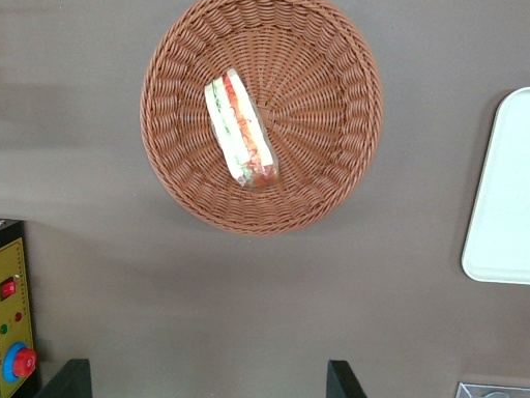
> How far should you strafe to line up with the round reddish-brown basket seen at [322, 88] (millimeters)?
117 mm to the right.
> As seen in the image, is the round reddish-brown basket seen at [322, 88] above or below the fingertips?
Above.
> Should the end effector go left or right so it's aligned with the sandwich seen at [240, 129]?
Right.
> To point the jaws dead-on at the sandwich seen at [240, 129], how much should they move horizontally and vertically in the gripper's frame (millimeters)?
13 mm to the right; 124 mm up.
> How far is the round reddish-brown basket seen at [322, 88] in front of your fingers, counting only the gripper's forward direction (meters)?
Approx. 0.384 m.
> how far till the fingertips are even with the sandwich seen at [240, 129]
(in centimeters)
Approx. 31.5 cm.
